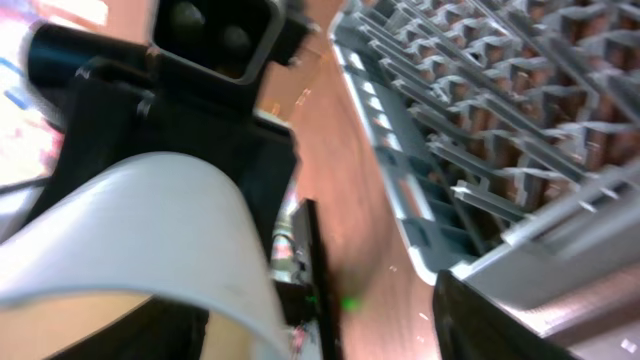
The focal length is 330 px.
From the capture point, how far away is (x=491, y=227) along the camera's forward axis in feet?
0.994

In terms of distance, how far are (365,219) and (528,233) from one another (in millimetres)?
303

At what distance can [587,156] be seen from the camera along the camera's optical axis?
24.3 cm

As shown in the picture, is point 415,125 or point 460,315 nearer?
point 460,315

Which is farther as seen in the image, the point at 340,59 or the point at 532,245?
the point at 340,59

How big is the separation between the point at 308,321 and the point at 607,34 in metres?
0.461

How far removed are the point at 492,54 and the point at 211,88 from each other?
32.7 centimetres

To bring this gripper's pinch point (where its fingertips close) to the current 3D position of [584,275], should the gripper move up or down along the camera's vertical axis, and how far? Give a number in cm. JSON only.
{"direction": "down", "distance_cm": 3.2}

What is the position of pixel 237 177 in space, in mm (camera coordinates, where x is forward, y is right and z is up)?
(149, -37, 0)

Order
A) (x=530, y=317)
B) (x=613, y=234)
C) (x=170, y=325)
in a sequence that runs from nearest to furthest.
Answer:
(x=170, y=325) → (x=613, y=234) → (x=530, y=317)

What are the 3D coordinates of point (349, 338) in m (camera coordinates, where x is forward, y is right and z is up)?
(0.429, 0.043, -0.213)

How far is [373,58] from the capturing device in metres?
0.539

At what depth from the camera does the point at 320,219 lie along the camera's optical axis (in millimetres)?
595

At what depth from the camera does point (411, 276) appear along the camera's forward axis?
1.230ft

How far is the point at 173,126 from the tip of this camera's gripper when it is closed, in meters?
0.096

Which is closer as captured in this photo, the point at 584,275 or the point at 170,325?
the point at 170,325

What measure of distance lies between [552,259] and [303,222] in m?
0.436

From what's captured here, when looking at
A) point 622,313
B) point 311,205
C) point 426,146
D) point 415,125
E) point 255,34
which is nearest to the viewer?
point 255,34

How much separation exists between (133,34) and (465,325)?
869 mm

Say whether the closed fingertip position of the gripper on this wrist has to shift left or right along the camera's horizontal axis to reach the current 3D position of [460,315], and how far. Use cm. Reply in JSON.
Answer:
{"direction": "right", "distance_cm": 3.4}

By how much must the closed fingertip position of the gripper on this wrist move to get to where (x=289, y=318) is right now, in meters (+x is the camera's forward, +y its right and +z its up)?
(0.376, -0.040, -0.169)

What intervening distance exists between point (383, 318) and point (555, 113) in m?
0.282

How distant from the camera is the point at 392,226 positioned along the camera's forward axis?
16.87 inches

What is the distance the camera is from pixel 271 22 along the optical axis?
0.412 ft

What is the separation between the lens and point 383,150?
1.118ft

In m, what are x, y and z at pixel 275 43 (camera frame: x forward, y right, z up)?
(0.132, -0.017, 0.055)

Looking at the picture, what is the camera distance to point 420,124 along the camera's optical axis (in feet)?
1.371
